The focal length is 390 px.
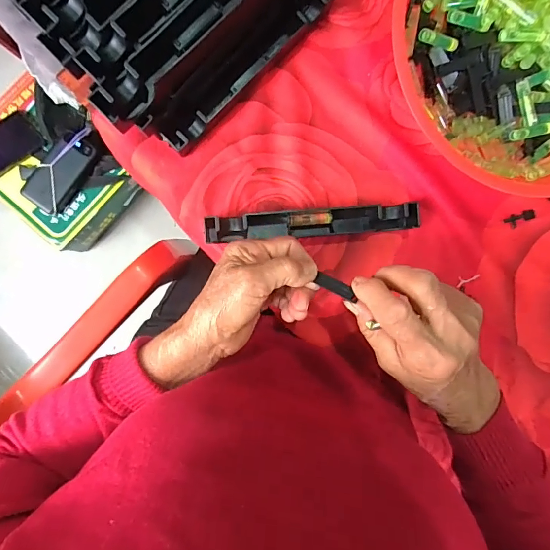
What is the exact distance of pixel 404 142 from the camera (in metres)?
0.374

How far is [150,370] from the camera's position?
281 mm

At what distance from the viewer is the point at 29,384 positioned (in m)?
0.384

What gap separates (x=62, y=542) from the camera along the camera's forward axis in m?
0.178

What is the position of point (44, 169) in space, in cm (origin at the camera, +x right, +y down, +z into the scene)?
(-42.8, -19.6, 72.2)

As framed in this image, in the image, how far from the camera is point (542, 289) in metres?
0.399

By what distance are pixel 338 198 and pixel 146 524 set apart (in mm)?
301

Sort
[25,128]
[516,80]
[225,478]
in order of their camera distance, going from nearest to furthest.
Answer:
1. [225,478]
2. [516,80]
3. [25,128]

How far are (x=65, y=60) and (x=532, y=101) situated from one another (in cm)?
38.5

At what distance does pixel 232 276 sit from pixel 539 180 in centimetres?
28.2

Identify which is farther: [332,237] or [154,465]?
[332,237]

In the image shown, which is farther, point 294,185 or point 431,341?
point 294,185

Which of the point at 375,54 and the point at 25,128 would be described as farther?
the point at 25,128

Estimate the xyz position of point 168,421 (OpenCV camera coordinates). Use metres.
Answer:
(-0.063, 0.086, 0.228)

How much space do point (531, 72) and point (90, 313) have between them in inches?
18.76

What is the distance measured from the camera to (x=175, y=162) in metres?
0.359

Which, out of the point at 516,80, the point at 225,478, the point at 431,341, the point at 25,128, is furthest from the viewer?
the point at 25,128

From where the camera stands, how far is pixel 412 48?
330 mm

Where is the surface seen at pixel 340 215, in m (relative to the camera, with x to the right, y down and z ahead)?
(0.063, -0.057, 0.372)

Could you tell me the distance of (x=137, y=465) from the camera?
0.207 m

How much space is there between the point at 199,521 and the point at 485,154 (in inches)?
14.61

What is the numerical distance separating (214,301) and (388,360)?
129 millimetres

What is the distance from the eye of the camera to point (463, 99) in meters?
0.351
